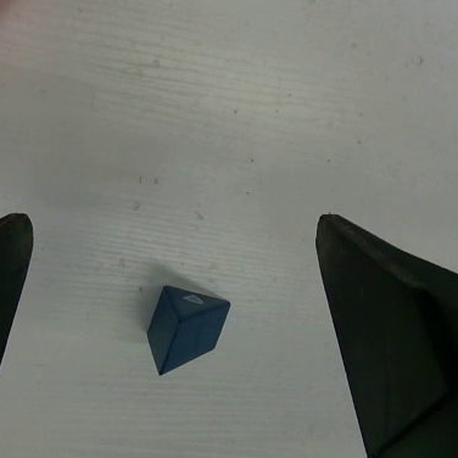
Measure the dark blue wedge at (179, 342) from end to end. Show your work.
Physical size ~ 4.1 cm
Edge pixels: (171, 370), (196, 293)
Apparent size = sqrt((196 - 171)**2 + (370 - 293)**2) = 81 px
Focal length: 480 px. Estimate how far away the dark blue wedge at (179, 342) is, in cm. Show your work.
Distance = focal length * physical size / apparent size = 480 * 4.1 / 81 = 24.3 cm
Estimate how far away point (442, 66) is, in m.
0.272
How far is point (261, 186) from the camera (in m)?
0.258
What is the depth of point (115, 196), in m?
0.240
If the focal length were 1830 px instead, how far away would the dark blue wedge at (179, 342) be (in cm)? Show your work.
Distance = focal length * physical size / apparent size = 1830 * 4.1 / 81 = 92.6 cm
